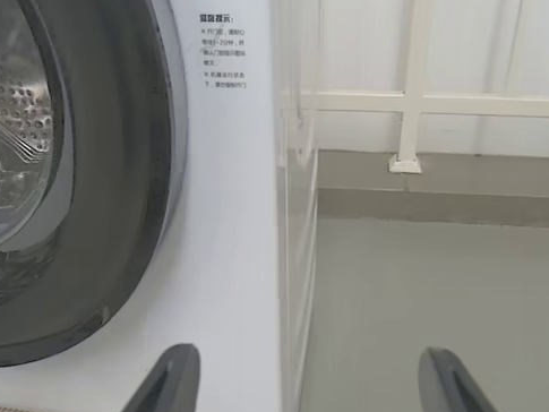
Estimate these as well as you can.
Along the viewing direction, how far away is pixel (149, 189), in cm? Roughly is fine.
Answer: ~37 centimetres
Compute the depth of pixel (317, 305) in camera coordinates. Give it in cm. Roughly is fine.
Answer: ~91 centimetres
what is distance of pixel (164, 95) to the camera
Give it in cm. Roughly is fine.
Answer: ~35 centimetres
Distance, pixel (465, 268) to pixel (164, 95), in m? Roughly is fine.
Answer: ~0.80 metres
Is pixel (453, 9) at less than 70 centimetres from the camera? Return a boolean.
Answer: False
